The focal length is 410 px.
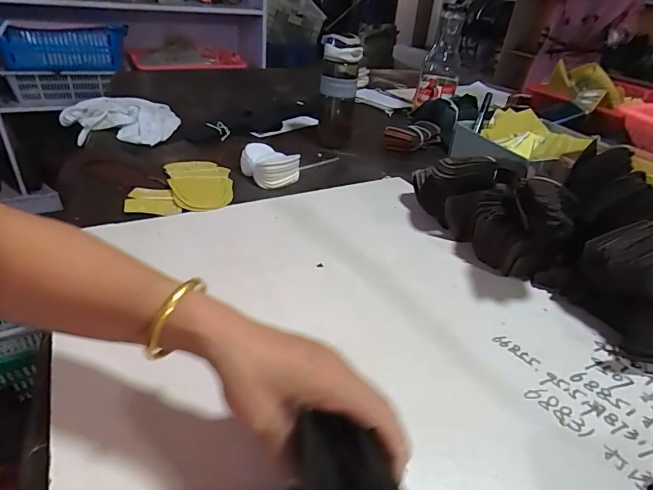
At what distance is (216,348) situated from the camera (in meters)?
0.27

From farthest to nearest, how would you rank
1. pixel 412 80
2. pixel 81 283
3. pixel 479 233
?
pixel 412 80 → pixel 479 233 → pixel 81 283

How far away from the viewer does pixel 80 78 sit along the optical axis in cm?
184.0

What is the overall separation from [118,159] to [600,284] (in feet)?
2.69

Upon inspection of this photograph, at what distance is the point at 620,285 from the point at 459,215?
8.59 inches

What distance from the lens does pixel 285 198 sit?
2.302 feet

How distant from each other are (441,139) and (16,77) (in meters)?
1.83

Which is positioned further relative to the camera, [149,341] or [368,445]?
[149,341]

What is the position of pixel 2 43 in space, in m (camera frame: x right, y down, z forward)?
(-1.331, -0.829, 1.702)

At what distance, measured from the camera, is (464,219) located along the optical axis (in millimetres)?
620

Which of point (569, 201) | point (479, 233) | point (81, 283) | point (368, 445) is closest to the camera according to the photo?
point (368, 445)

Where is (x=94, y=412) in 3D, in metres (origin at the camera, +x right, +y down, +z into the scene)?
(-0.197, 0.142, 0.351)

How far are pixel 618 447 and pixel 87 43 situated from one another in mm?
2172

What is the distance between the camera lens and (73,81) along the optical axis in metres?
1.83

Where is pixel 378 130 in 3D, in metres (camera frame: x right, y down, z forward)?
(0.128, -0.280, 1.014)

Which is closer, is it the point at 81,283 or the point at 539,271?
the point at 81,283

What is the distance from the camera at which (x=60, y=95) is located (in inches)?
72.35

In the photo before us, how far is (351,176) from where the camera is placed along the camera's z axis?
0.85 metres

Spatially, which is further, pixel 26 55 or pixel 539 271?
pixel 26 55

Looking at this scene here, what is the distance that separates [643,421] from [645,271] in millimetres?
154

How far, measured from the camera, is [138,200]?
0.65 m

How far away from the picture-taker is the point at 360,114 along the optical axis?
4.128 feet

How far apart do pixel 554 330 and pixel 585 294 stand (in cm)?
6.7
